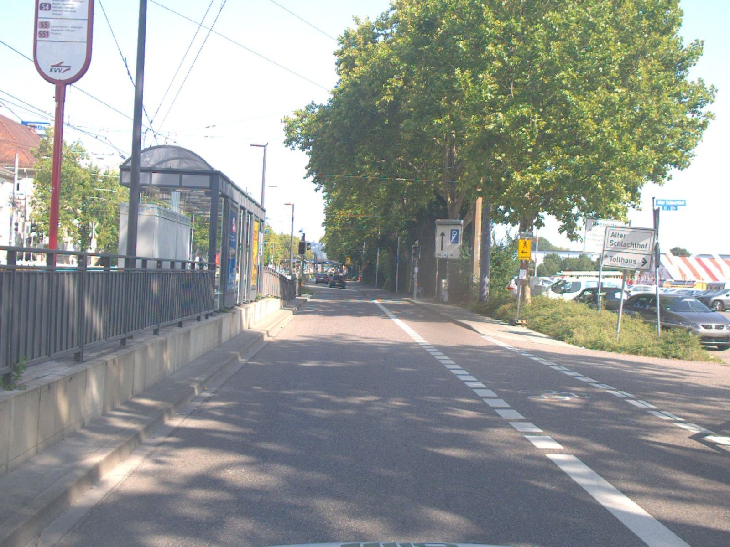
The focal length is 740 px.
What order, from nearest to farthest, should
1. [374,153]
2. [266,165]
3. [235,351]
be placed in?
[235,351]
[266,165]
[374,153]

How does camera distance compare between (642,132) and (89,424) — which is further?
(642,132)

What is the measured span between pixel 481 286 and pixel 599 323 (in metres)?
14.3

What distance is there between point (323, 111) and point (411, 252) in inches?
647

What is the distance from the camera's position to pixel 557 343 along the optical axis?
57.4 feet

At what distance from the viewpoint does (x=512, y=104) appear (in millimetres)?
22126

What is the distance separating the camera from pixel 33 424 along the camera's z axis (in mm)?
5312

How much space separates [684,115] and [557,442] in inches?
849

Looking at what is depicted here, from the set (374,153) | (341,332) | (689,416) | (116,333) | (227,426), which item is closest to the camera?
(227,426)

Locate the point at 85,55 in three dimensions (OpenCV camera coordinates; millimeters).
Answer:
(-2571, -1910, 6742)

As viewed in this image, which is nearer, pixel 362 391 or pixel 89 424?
pixel 89 424

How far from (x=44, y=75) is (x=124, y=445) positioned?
127 inches

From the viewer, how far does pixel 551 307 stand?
2202 cm

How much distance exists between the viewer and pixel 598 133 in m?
20.9

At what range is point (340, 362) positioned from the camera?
12053 millimetres

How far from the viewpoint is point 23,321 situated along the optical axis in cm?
533

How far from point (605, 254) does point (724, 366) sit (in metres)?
5.00

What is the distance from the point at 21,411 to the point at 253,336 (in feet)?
33.0

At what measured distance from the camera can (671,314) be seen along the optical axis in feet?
66.0

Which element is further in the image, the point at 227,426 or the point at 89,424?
the point at 227,426

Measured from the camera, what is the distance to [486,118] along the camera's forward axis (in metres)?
22.9

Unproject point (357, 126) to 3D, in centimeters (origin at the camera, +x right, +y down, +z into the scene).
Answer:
(-40, -716, 3744)

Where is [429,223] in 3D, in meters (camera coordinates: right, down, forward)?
(4.17, -3.12, 48.14)
